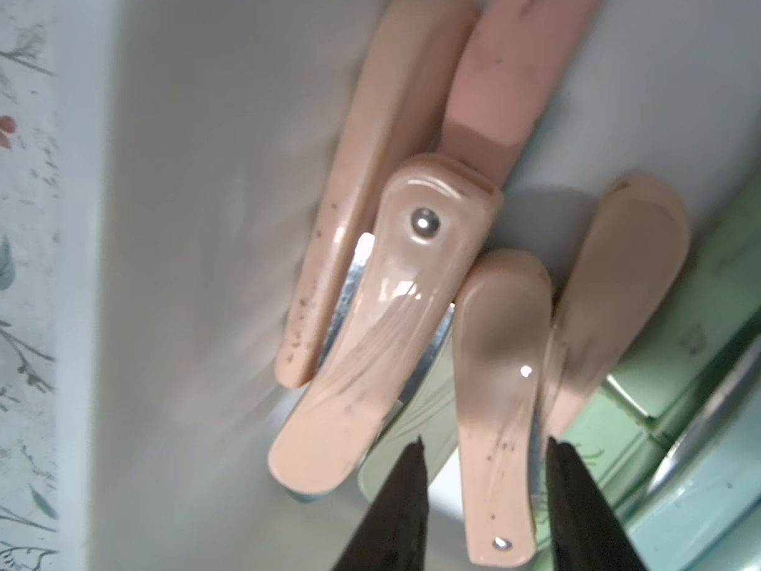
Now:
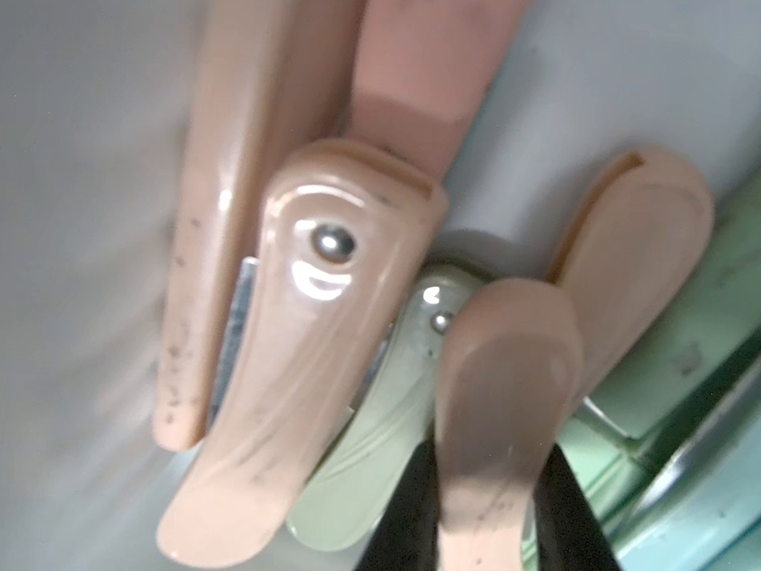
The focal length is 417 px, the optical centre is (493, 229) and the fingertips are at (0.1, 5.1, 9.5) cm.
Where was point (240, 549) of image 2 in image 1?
[327, 476]
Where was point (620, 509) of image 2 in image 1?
[641, 484]
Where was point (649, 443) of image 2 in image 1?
[666, 422]
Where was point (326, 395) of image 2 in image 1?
[408, 341]
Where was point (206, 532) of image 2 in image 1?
[304, 457]
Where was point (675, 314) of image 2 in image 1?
[680, 300]
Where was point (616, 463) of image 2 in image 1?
[638, 440]
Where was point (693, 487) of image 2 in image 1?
[702, 458]
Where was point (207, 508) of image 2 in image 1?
[308, 435]
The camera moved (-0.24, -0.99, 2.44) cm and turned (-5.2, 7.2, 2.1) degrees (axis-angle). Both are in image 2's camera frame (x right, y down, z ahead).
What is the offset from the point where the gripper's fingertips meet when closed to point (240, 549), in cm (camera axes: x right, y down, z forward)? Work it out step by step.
Match in image 1: (327, 476)
Lens distortion: small
Without the rotation = (327, 476) rotated by (5.2, -7.2, -2.1) degrees = (282, 446)
Parallax in y = 446 - 549 = -103 px
Pixels from centre = 446 - 229 = 217 px
Depth = (focal length × move down - pixels from centre × move ahead) / parallax = (417 × (-0.99) - 217 × 2.44) / (-103) = (-412.83 - 529.48) / (-103) = -942.31 / (-103) = 9.1 cm
Right of the camera ≈ -5.5 cm
Down from the camera ≈ 6.6 cm
From the fingertips = (right, down, depth) - fingertips = (-5.5, 6.6, 9.1) - (0.1, 5.1, 9.5) = (-5.6, 1.5, -0.4) cm
Would the fingertips close on that exact spot? no
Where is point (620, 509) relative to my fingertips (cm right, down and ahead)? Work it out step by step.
Match in image 1: (641, 484)
Lens distortion: small
Without the rotation = (641, 484) rotated by (5.2, -7.2, -2.1) degrees = (586, 423)
Parallax in y = 423 - 509 = -86 px
Pixels from centre = 423 - 229 = 194 px
Depth = (focal length × move down - pixels from centre × move ahead) / parallax = (417 × (-0.99) - 194 × 2.44) / (-86) = (-412.83 - 473.36) / (-86) = -886.19 / (-86) = 10.3 cm
Right of the camera ≈ 3.2 cm
Down from the camera ≈ 6.5 cm
From the fingertips = (right, down, depth) - fingertips = (3.2, 6.5, 10.3) - (0.1, 5.1, 9.5) = (3.1, 1.4, 0.8) cm
Would the fingertips close on that exact spot? maybe
